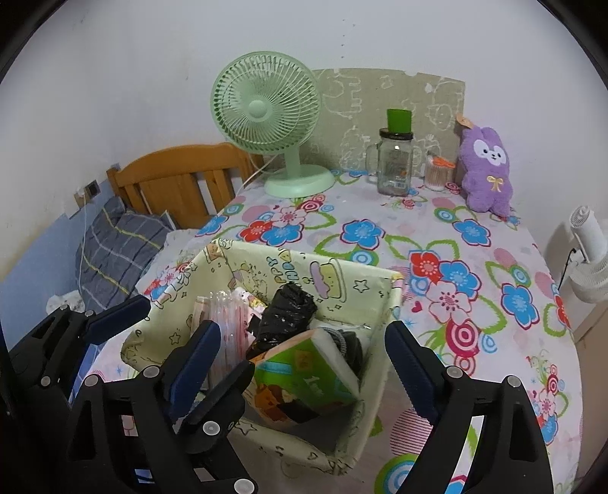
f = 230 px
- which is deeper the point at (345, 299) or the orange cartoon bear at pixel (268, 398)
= point at (345, 299)
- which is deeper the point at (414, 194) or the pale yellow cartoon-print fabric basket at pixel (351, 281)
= point at (414, 194)
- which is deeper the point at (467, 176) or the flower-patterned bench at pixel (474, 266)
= point at (467, 176)
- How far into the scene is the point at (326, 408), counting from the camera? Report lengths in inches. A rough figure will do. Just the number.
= 5
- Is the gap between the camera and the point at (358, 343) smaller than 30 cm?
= yes
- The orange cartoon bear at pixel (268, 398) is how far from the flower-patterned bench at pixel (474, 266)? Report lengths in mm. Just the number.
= 338
